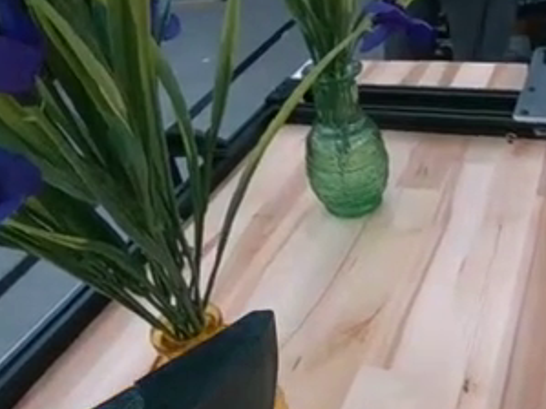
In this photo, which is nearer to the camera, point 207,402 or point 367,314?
point 207,402

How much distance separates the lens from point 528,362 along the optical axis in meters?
0.365

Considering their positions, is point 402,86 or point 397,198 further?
point 402,86

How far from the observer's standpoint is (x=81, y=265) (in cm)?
23.0

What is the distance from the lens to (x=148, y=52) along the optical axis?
0.178 m

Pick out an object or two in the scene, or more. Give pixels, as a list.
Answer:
- green glass vase (346, 159)

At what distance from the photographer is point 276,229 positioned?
550 millimetres

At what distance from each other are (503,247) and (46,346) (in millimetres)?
362

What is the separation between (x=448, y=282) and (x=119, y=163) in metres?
0.322

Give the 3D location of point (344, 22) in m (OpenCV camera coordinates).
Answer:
(0.051, -0.126, 0.417)

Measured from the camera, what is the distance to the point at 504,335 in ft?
1.276

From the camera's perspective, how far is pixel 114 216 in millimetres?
195

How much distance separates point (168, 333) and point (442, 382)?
0.625 ft

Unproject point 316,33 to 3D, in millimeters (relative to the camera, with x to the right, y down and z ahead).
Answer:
(34, -125, 442)

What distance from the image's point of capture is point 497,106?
63.2 cm

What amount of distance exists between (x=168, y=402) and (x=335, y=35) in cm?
39.5

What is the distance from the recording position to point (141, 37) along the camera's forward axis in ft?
0.573

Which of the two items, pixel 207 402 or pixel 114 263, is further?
pixel 114 263
